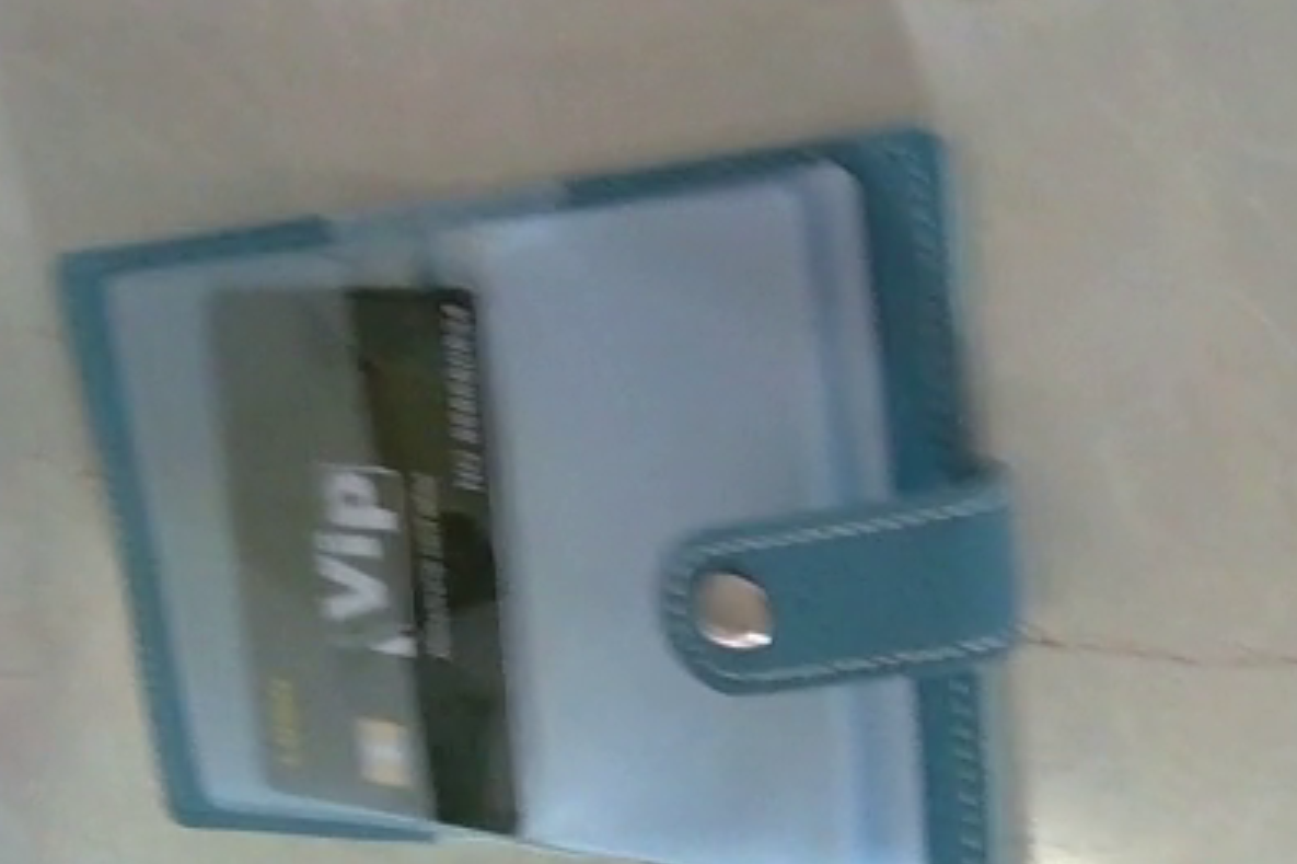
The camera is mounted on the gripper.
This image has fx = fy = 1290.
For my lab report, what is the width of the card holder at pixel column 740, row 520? approx. 9.8 cm
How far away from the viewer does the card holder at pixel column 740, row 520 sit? approx. 17.2 cm
